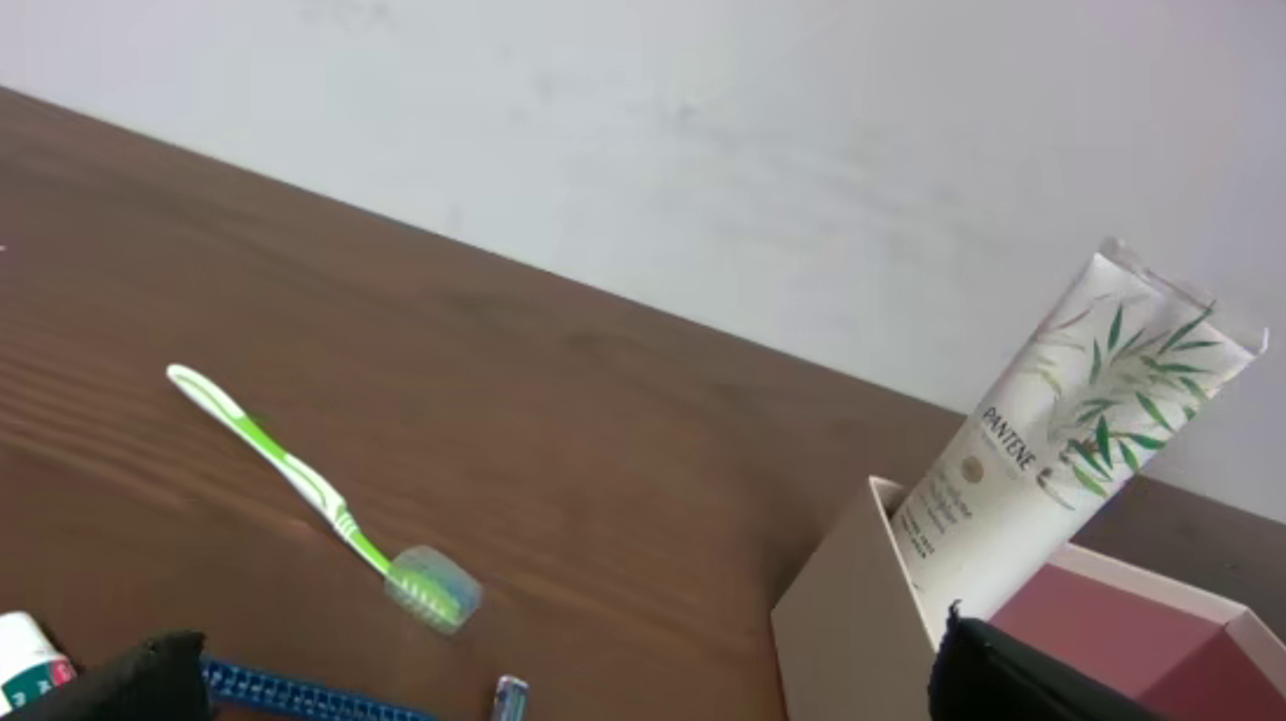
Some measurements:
**Suppose the planner flips the frame vertically. Which side, right or left, holds the small bottle @ column 22, row 663?**
Left

**Suppose the small bottle @ column 22, row 663 and a cup placed at the exact middle of the image trade positions. Which way does the small bottle @ column 22, row 663 travel, right or left?**
Right

